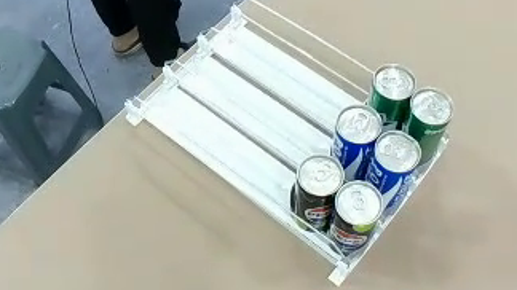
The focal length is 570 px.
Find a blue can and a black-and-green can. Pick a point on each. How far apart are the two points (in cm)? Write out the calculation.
Blue can: pixel (358, 128), depth ≈ 61.9 cm
Black-and-green can: pixel (431, 109), depth ≈ 62.2 cm
Offset across the image ≈ 9.2 cm
Depth offset = 62.2 - 61.9 = 0.3 cm
Straight-line distance = √(offset across the image² + depth offset²) = √(9.2² + 0.3²) = 9.2 cm
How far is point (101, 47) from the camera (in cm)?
202.9
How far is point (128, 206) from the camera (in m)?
0.756
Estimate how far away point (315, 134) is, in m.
0.775
